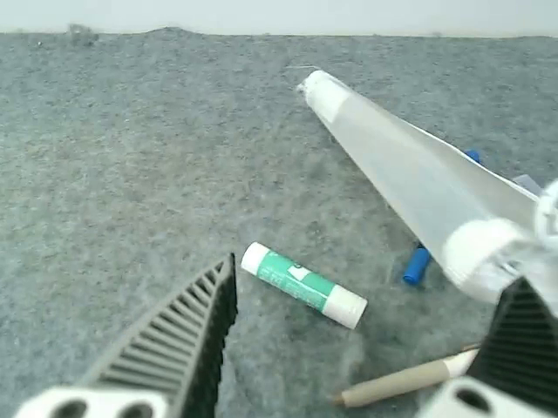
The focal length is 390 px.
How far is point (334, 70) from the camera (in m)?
0.36
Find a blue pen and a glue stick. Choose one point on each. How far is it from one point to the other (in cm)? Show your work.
Blue pen: pixel (421, 257), depth: about 24.7 cm
Glue stick: pixel (307, 286), depth: about 22.1 cm
Gap across the image: about 7.5 cm
Depth gap = 24.7 - 22.1 = 2.6 cm
Total distance = sqrt(gap across the image^2 + depth gap^2) = sqrt(7.5^2 + 2.6^2) = 7.9 cm
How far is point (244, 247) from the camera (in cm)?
25.8
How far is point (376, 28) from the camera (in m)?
0.41
